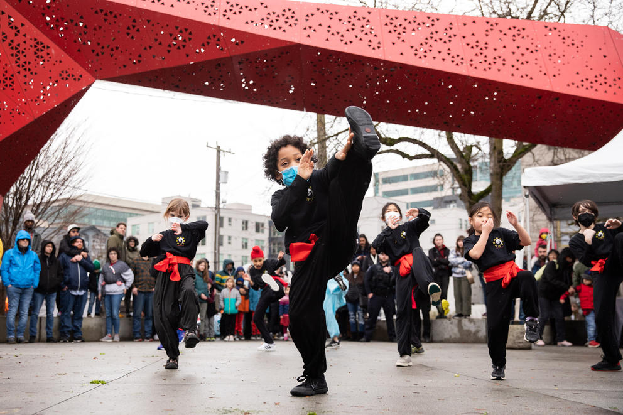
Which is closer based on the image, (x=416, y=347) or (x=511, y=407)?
(x=511, y=407)

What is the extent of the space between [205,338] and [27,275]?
3959 mm

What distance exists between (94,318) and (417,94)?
811 cm

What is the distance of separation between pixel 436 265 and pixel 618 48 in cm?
548

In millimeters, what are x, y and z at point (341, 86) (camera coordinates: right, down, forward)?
(424, -1723, 8945)

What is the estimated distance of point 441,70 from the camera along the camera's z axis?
8.54 m

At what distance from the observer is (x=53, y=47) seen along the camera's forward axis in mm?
7965

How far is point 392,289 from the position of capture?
12672 millimetres

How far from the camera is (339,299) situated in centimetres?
1180

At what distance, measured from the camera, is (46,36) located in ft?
26.0

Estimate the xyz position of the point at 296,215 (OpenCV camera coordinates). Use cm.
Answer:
(-10, 5, 440)

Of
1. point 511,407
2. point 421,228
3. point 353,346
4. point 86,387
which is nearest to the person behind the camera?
point 511,407

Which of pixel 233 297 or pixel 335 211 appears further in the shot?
pixel 233 297

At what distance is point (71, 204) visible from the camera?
22.3m

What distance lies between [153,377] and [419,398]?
96.0 inches

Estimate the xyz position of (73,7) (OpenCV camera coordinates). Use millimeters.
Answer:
(-2992, -2515, 7898)

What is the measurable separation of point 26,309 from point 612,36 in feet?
35.7

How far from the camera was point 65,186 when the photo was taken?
19.7m

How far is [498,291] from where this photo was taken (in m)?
5.45

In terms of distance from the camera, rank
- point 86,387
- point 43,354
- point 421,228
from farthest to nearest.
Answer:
point 43,354 → point 421,228 → point 86,387

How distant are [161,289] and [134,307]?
6855 mm

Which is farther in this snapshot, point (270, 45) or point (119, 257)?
point (119, 257)

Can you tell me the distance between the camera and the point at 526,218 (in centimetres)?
1130
